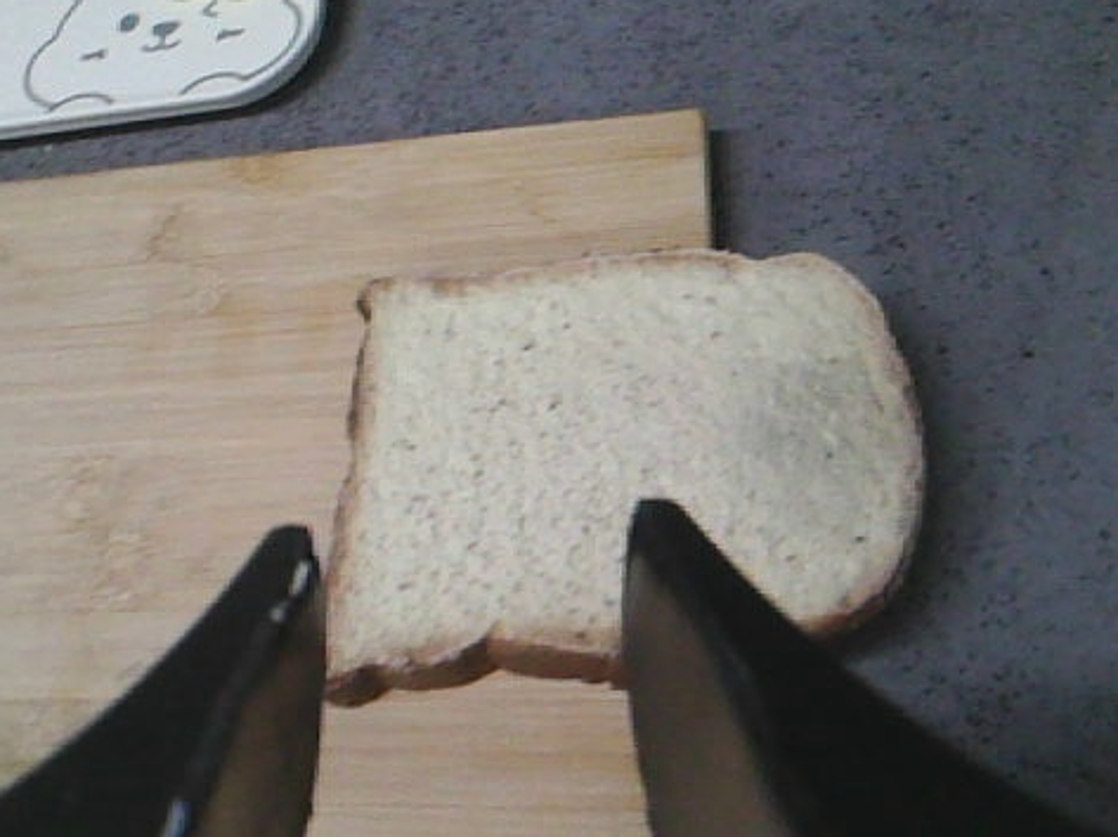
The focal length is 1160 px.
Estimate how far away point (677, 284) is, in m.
0.298
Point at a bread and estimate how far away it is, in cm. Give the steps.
Pixel: (528, 403)
Endpoints: (344, 491), (921, 440)
Span in pixels = √((921 − 344)² + (491 − 440)²) = 579 px
Real span ≈ 13.5 cm
Depth = focal length × real span ÷ span in pixels = 1160 × 13.5 ÷ 579 = 27.0 cm
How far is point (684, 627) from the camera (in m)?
0.089
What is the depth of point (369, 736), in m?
0.271
